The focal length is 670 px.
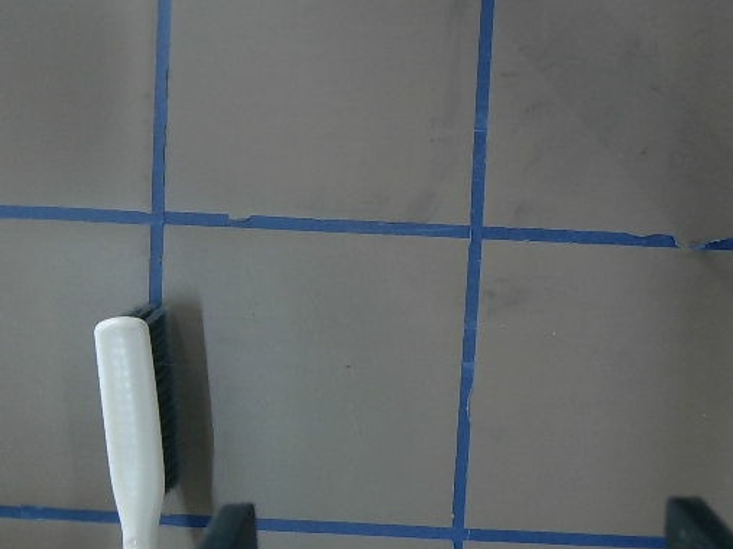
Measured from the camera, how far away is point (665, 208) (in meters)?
0.49

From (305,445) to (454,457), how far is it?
117 millimetres

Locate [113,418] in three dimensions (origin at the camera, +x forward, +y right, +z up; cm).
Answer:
(48.0, -17.6, -10.0)

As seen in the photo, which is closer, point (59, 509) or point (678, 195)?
point (678, 195)

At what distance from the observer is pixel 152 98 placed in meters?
0.52

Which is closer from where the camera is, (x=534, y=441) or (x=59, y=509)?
(x=534, y=441)

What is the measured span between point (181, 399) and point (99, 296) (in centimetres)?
10.2

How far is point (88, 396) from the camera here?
0.54m

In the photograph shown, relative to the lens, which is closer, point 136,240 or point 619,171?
point 619,171

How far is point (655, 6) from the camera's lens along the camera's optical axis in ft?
1.58

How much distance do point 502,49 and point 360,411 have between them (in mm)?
297

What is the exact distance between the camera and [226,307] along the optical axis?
52.6cm

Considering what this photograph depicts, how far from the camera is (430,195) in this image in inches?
19.97

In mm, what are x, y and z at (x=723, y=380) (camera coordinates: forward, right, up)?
(501, 277, -83)

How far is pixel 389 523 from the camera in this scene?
53.0 cm

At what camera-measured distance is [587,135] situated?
1.623 feet

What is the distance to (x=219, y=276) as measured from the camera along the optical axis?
1.721 ft

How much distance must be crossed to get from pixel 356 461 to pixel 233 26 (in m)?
0.35

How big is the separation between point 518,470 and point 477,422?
0.163 ft

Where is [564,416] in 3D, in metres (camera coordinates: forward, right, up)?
(0.513, 0.154, -0.111)

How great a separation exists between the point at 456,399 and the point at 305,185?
202 mm
